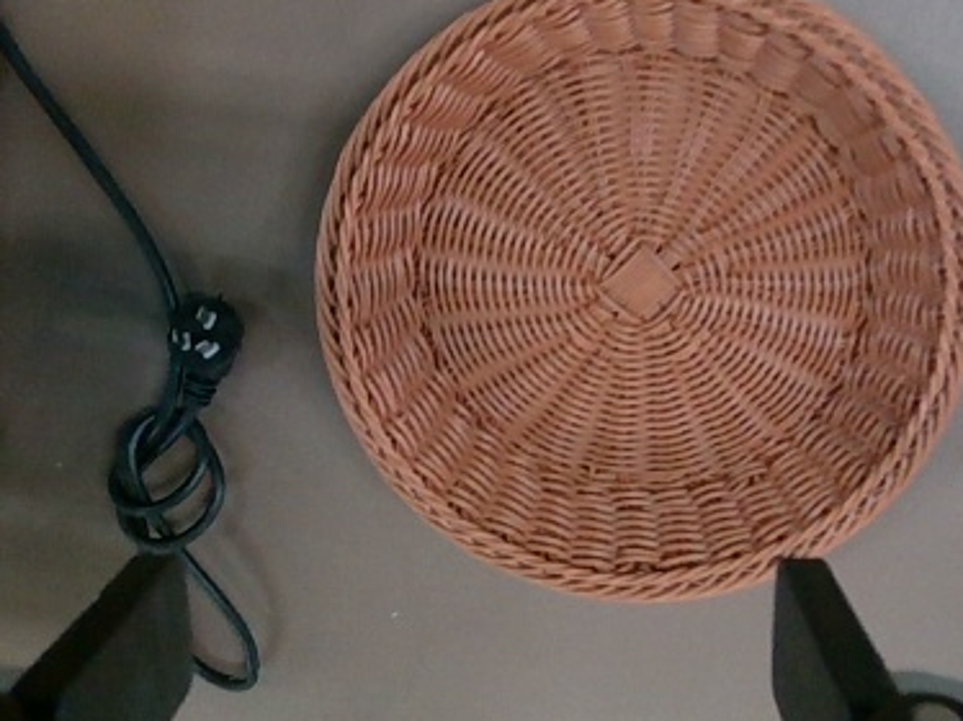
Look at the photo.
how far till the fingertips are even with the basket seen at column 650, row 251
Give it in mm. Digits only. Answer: 320
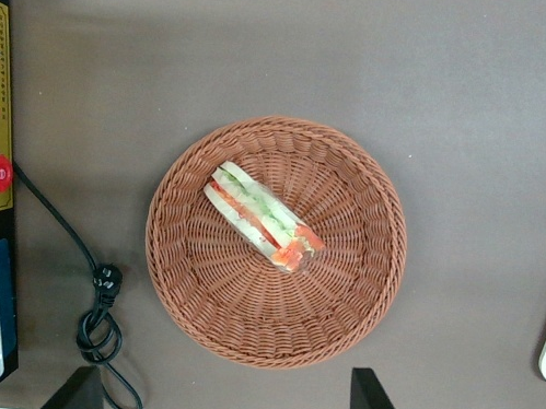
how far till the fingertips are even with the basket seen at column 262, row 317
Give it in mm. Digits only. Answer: 363
